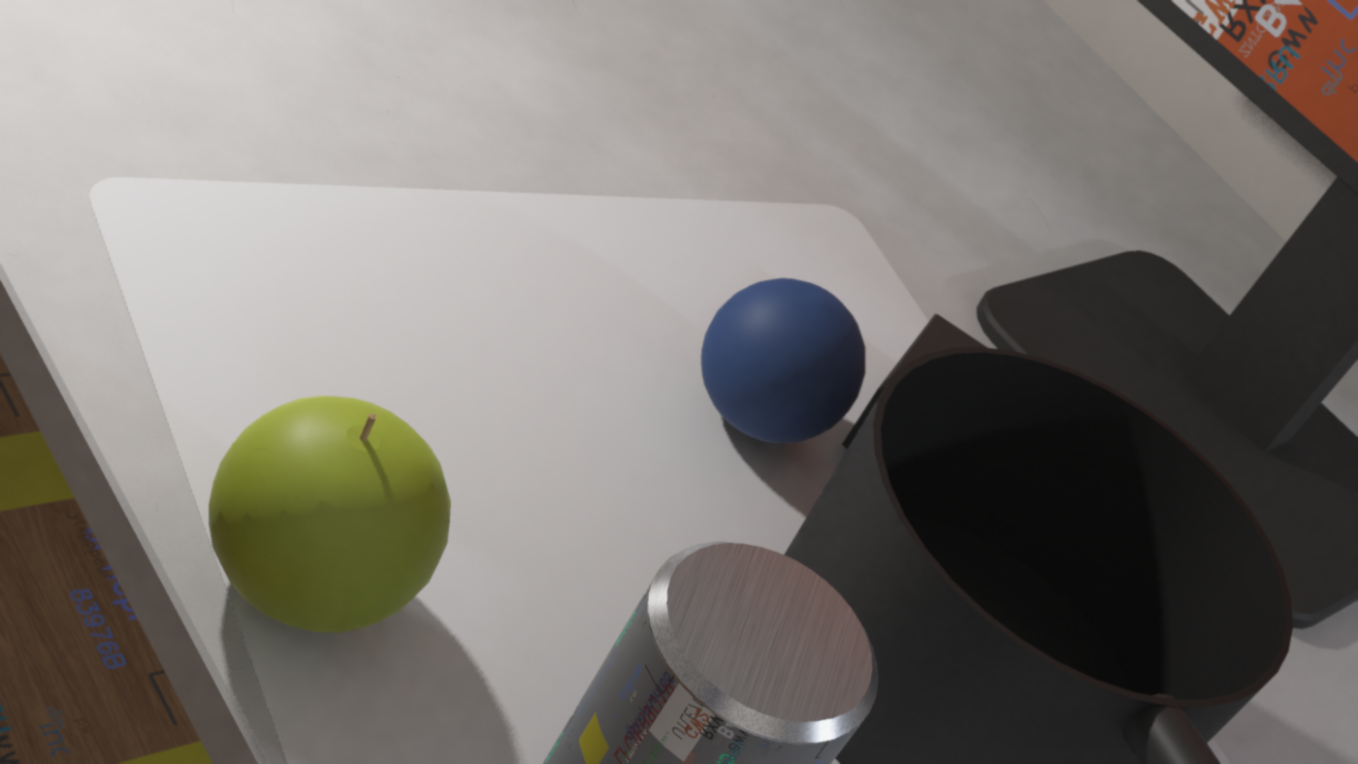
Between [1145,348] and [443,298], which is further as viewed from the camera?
[1145,348]

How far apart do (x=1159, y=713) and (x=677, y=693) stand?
0.184m

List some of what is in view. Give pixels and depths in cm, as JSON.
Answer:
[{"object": "pot", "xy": [1051, 563], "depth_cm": 81.5}]

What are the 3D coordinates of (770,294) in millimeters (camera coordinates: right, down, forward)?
(37, -35, 784)

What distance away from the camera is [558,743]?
2.017 feet

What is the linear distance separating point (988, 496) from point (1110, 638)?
2.97 inches

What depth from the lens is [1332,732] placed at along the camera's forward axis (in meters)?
0.830

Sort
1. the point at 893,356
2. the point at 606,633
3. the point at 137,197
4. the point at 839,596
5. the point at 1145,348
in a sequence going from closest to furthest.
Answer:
the point at 839,596, the point at 606,633, the point at 137,197, the point at 893,356, the point at 1145,348

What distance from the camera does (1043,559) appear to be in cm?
81.6

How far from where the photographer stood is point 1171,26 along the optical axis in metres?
0.930

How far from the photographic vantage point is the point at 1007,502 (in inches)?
31.83

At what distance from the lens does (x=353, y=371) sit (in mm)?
747

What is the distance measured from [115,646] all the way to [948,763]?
941 millimetres

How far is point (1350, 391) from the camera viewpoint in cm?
105.1

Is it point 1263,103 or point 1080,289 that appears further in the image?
point 1080,289

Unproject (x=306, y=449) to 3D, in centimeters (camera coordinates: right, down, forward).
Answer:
(-11.6, 2.1, 60.9)

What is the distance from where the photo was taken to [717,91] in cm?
101.0

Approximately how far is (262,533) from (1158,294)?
57.1 cm
